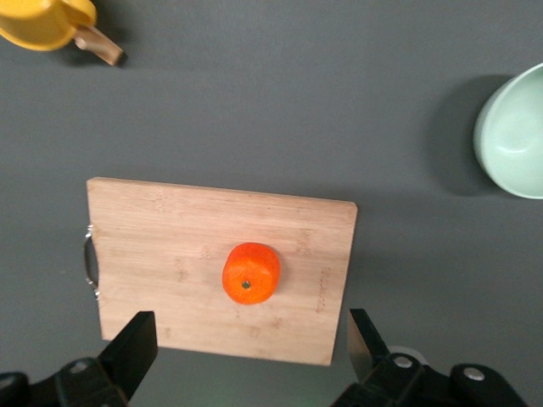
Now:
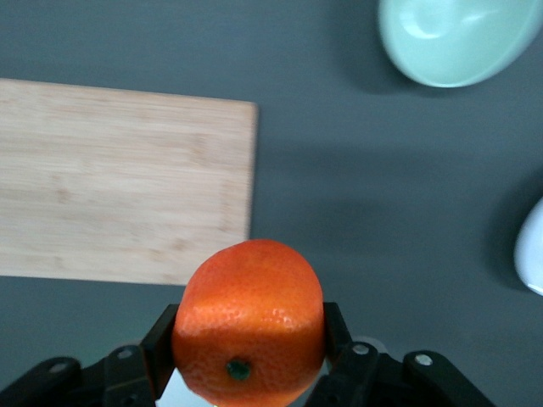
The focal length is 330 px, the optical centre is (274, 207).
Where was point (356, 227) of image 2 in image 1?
[442, 313]
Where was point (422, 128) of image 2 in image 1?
[509, 226]
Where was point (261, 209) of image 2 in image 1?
[353, 294]
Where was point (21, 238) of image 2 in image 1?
[141, 310]
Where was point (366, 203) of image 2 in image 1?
[453, 292]
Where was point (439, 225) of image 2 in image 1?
[526, 316]
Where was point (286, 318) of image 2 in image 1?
moved
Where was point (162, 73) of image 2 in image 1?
[279, 179]
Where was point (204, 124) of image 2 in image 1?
[312, 221]
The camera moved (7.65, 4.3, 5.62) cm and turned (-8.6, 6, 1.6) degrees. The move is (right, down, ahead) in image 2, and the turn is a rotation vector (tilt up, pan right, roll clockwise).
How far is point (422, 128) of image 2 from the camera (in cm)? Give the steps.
Same point in image 1: (509, 226)
Lens distortion: small
With the camera's turn undone = (509, 226) rotated by (8.6, -6, -1.6) degrees = (461, 171)
Parallax in y = 171 − 128 = 43 px
Pixels from centre = 171 − 207 = -36 px
Depth = (focal length × move down − pixels from centre × move ahead) ÷ parallax = (330 × 4.3 − (-36) × 5.62) ÷ 43 = (1419 − (-202.32)) ÷ 43 = 1621.32 ÷ 43 = 37.7 cm
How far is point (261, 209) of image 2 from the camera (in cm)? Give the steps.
Same point in image 1: (353, 294)
Lens distortion: small
With the camera's turn undone = (353, 294) rotated by (8.6, -6, -1.6) degrees = (317, 240)
Parallax in x = 317 − 261 = 56 px
Pixels from centre = 317 − 274 = 43 px
Depth = (focal length × move right − pixels from centre × move ahead) ÷ parallax = (330 × 7.65 − 43 × 5.62) ÷ 56 = (2524.5 − 241.66) ÷ 56 = 2282.84 ÷ 56 = 40.8 cm
